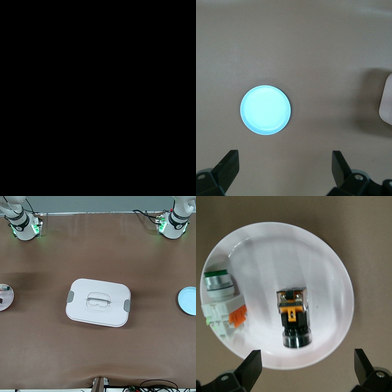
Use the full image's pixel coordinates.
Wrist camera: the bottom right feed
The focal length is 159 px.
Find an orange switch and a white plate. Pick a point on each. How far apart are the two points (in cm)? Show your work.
Orange switch: pixel (294, 317), depth ≈ 17.0 cm
White plate: pixel (325, 269), depth ≈ 18.8 cm
Difference in the image plane ≈ 6.4 cm
Depth difference = 18.8 − 17.0 = 1.8 cm
Distance = √(difference in the image plane² + depth difference²) = √(6.4² + 1.8²) = 6.6 cm
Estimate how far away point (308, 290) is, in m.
0.20
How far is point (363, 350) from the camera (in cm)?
22.3
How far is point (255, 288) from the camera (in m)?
0.20
